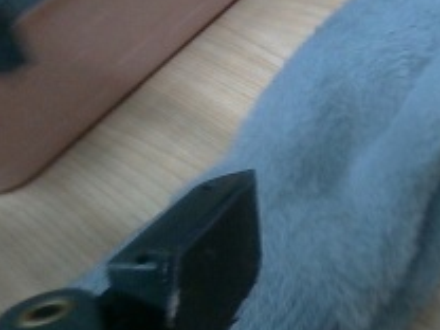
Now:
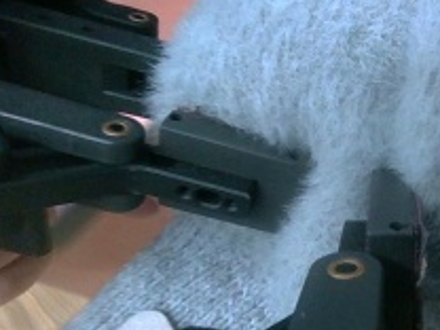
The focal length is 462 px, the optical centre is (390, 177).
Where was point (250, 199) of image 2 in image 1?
moved
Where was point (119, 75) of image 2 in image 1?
moved
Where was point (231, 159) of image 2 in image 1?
moved
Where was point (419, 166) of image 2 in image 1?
out of view
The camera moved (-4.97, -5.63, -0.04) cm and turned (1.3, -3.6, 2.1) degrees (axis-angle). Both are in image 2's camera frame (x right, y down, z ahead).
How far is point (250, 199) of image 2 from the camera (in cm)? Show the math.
Same point in image 1: it moved, so can't triangulate
Estimated depth ≈ 9.0 cm
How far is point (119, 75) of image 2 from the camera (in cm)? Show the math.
Same point in image 1: it moved, so can't triangulate
Estimated depth ≈ 12.6 cm
